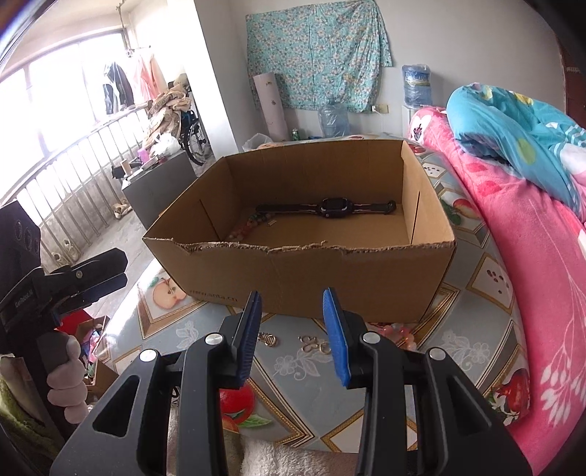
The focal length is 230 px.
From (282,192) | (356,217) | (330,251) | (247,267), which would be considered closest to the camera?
(330,251)

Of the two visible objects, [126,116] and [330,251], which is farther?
[126,116]

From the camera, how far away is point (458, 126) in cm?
33.5

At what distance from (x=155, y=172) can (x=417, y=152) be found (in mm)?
1535

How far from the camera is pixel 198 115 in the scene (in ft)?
6.168

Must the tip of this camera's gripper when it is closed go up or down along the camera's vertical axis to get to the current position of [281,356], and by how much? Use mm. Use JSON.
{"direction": "down", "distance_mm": 79}

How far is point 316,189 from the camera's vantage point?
1.208ft

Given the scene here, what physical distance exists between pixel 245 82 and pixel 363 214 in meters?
2.143

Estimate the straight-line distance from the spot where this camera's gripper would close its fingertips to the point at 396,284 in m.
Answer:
0.088

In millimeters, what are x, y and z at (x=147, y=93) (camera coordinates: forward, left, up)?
(1664, 1534, 1602)

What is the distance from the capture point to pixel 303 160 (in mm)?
341

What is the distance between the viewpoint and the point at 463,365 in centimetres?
13.7

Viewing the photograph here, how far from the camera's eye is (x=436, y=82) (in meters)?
1.307

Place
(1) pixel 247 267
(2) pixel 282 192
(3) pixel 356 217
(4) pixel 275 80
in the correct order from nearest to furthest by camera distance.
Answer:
(1) pixel 247 267 < (3) pixel 356 217 < (2) pixel 282 192 < (4) pixel 275 80

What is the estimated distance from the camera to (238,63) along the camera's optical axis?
159.7 centimetres

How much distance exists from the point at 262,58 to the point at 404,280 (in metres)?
2.358

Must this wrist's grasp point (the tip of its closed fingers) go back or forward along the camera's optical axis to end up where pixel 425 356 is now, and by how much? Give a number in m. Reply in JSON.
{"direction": "back", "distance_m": 0.064}

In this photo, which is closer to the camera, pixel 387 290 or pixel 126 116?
pixel 387 290

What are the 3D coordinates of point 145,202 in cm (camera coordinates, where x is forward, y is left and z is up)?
(135.1, 103.3, 28.2)

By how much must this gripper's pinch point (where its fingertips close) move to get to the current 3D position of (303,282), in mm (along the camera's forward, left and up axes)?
(58, -10, 2)

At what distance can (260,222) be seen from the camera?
381mm

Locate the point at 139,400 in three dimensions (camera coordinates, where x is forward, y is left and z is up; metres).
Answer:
(0.043, 0.045, -0.047)

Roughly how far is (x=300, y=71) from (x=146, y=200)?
5.704 feet

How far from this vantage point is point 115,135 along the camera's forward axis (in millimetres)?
1766

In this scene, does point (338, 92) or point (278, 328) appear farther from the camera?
point (338, 92)

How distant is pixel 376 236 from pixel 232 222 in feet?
0.782

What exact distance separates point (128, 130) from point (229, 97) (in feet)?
4.682
